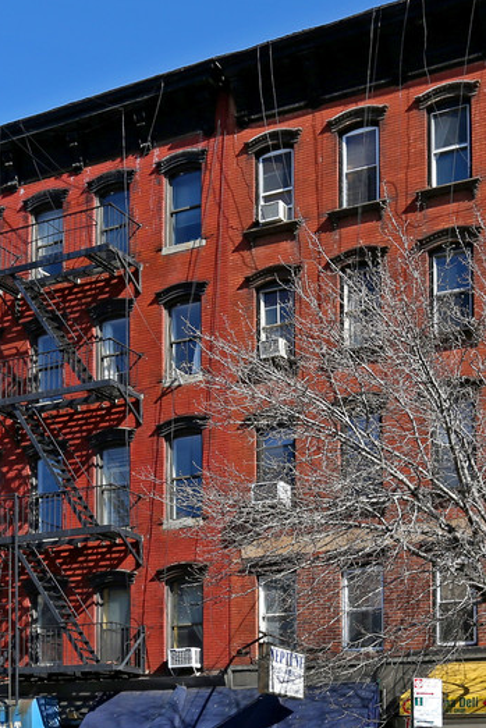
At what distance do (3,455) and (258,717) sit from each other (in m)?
8.98

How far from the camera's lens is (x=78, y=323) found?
31684 mm

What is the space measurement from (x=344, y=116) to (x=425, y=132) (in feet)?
5.79

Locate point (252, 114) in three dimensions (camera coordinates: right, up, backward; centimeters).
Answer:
(20, 510, -3042)

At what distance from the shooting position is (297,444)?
27.0 metres

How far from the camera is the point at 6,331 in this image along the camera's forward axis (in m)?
32.8

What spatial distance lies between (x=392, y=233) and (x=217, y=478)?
18.4 feet

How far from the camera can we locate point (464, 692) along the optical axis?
24911mm

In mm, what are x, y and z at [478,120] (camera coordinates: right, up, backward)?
(4375, 4529, -27569)

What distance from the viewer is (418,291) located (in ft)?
80.3

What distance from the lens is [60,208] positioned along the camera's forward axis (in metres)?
32.9

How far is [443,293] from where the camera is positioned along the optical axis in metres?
25.9

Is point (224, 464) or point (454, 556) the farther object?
point (224, 464)

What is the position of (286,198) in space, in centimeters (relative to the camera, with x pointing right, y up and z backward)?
(87, 332, -2973)

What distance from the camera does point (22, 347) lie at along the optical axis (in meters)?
32.5

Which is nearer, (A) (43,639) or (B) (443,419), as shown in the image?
(B) (443,419)

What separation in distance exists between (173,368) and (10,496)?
16.0 feet

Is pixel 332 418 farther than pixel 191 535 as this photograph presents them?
No

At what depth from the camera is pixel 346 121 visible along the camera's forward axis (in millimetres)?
28984

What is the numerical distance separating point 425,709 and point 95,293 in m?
14.0

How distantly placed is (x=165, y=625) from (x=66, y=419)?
5085 mm
